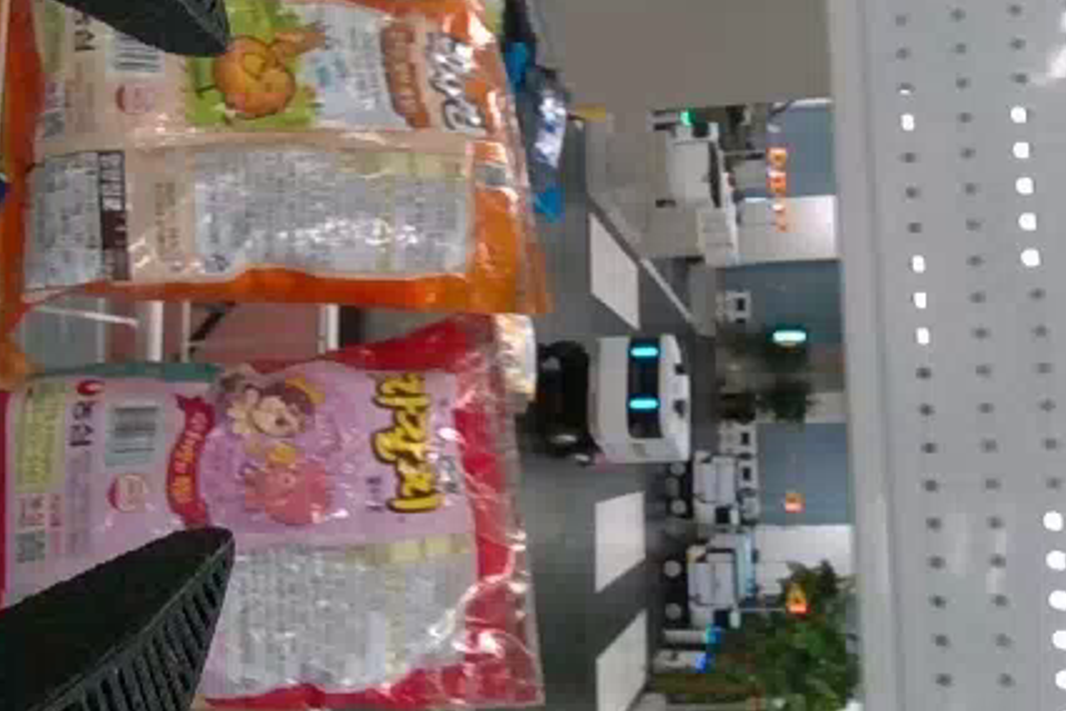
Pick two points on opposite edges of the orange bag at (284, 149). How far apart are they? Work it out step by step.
Physical size ≈ 21.2 cm
Edge pixels: (14, 181), (516, 122)
Apparent size = √((516 − 14)² + (181 − 122)²) = 505 px
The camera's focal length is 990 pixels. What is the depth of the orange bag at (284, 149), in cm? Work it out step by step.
Distance from the camera = focal length × physical size ÷ apparent size = 990 × 21.2 ÷ 505 = 41.6 cm
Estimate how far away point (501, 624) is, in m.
0.416
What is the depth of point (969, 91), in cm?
43.4
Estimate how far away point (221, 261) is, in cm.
39.6
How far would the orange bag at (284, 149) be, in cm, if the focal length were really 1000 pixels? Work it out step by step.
Distance from the camera = focal length × physical size ÷ apparent size = 1000 × 21.2 ÷ 505 = 42.0 cm
